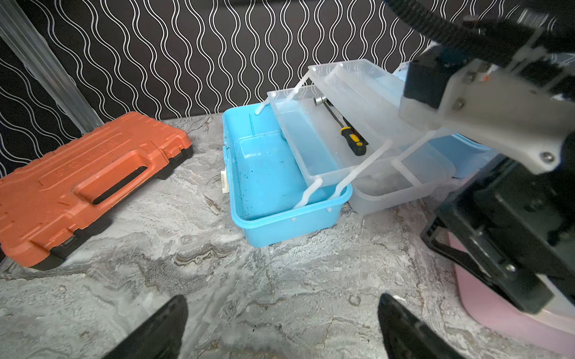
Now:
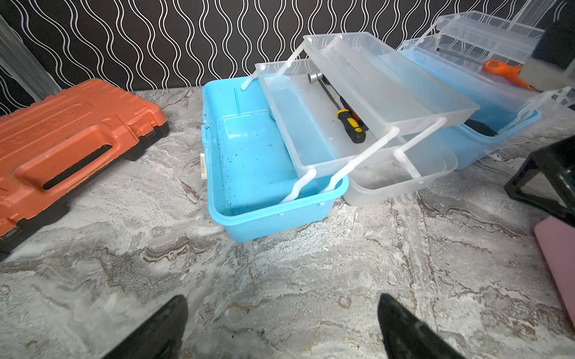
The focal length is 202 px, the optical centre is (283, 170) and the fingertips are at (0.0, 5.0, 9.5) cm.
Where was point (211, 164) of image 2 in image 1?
[232, 179]
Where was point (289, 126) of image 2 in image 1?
[298, 143]
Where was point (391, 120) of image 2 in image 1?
[386, 134]
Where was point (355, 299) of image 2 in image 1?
[365, 298]
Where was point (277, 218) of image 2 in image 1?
[290, 223]
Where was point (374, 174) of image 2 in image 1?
[379, 184]
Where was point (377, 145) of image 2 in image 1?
[375, 155]
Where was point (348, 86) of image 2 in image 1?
[349, 106]
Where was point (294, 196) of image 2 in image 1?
[304, 202]
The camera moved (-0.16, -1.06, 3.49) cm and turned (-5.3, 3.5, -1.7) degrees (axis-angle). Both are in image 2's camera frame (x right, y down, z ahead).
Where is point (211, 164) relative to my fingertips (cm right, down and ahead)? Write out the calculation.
Match in image 1: (232, 179)
Lens distortion: small
With the camera's turn undone = (232, 179) rotated by (5.3, -3.5, 1.7) degrees = (219, 159)
Shift in x = 219 − 211 = 8 px, too small to triangulate
Depth by eye ≈ 23.6 cm
Right of the camera = (x − centre x) × depth / focal length = (211 − 283) × 23.6 / 202 = -8.4 cm
Down from the camera = (y − centre y) × depth / focal length = (164 − 170) × 23.6 / 202 = -0.7 cm
From the fingertips = (right, down, depth) − fingertips = (-8.4, -0.7, 23.6) − (0.0, 5.0, 9.5) = (-8.4, -5.7, 14.1) cm
Is that point where the fingertips would close? no
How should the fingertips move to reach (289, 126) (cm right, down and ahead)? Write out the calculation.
Match in image 1: (298, 143)
Lens distortion: small
With the camera's turn undone = (298, 143) rotated by (5.3, -3.5, 1.7) degrees = (287, 124)
Shift in x = 287 − 289 = -2 px, too small to triangulate
Depth by eye ≈ 27.2 cm
Right of the camera ≈ 0.8 cm
Down from the camera ≈ -5.5 cm
From the fingertips = (right, down, depth) − fingertips = (0.8, -5.5, 27.2) − (0.0, 5.0, 9.5) = (0.8, -10.5, 17.7) cm
Is that point where the fingertips would close? no
